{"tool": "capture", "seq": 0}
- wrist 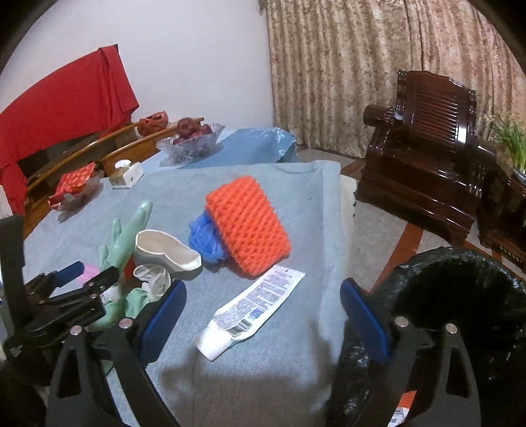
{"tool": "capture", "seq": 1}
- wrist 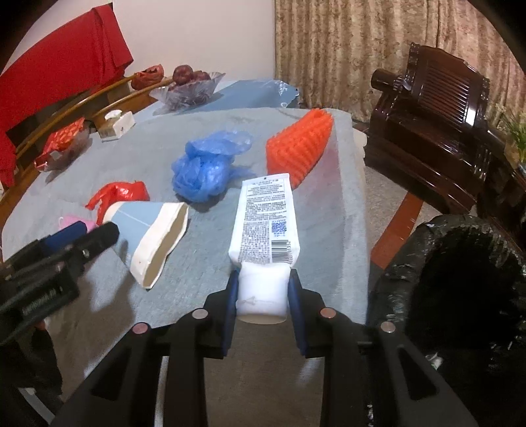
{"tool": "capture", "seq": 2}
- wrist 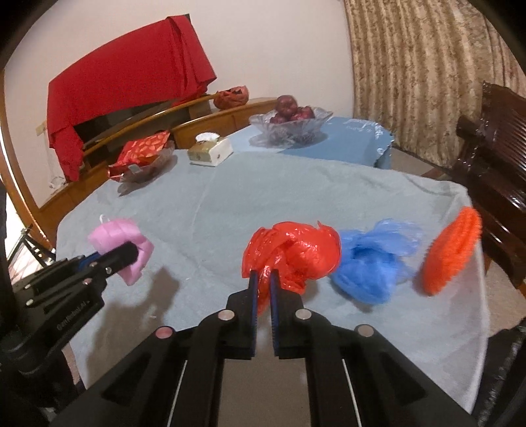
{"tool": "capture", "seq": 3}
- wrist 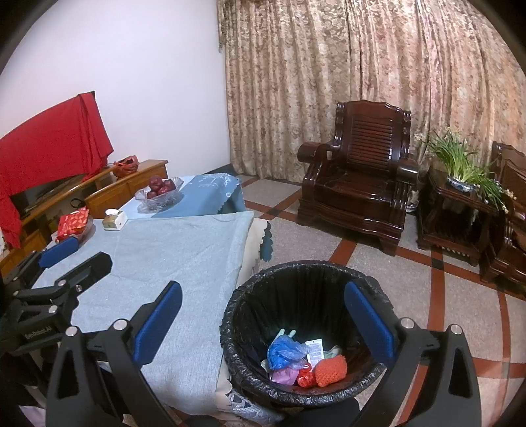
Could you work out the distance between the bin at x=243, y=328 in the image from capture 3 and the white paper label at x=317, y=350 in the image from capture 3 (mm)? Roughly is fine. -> 234 mm
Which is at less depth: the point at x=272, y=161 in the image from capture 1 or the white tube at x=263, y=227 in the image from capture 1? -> the white tube at x=263, y=227 in the image from capture 1
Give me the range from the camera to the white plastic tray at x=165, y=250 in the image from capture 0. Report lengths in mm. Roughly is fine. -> 201 mm
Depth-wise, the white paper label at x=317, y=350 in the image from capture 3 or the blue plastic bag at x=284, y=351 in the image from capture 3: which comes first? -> the blue plastic bag
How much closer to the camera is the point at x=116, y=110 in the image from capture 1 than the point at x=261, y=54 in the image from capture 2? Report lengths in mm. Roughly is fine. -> 881 mm
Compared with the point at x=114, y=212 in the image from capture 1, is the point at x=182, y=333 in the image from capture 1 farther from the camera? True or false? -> false
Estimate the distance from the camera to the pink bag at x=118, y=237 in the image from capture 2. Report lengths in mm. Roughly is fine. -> 138 mm
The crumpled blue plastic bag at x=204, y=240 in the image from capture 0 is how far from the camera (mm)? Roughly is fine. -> 240 mm
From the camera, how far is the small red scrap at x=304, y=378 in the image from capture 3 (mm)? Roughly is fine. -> 383 mm
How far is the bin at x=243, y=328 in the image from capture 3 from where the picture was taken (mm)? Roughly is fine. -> 389 mm
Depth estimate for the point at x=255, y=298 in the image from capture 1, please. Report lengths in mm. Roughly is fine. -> 96 mm
